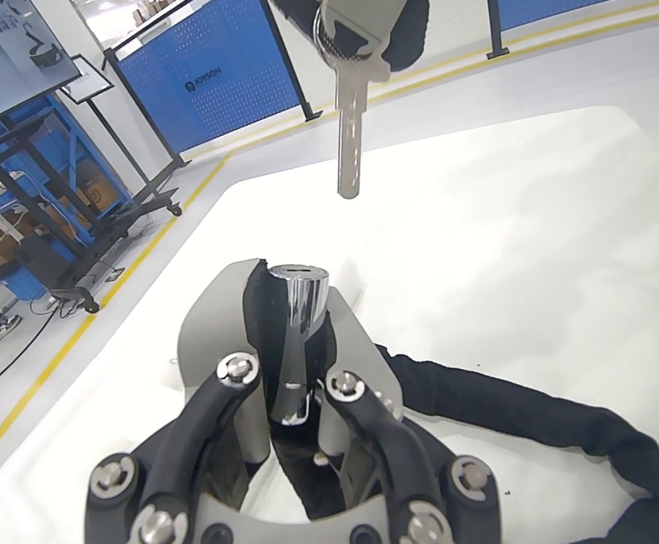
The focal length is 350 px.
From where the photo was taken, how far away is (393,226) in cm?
40.6

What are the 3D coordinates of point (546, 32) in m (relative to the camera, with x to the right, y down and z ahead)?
(1.434, -1.584, 2.405)

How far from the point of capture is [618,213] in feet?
1.028

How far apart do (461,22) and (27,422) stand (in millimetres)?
3399

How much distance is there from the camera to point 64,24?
255.7 cm

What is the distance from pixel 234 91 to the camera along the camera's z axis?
2980 millimetres

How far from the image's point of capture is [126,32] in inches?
119.56

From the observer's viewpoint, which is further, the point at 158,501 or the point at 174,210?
the point at 174,210

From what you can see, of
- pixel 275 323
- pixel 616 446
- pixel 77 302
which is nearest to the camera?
pixel 275 323

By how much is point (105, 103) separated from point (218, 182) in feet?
4.258

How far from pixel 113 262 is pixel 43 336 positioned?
66.3 cm

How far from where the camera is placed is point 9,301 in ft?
8.422

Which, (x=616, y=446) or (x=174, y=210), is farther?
(x=174, y=210)

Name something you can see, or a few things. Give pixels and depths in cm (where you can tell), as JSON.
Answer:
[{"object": "lock", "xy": [295, 352], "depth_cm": 9.7}, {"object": "keyhole", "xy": [301, 270]}, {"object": "silver key", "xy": [350, 134], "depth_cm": 11.9}]

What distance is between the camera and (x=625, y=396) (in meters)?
0.201

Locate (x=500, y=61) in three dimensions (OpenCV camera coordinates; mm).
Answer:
(1113, -1371, 2391)

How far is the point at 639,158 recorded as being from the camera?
1.187 feet

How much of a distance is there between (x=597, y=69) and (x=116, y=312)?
2.802 metres
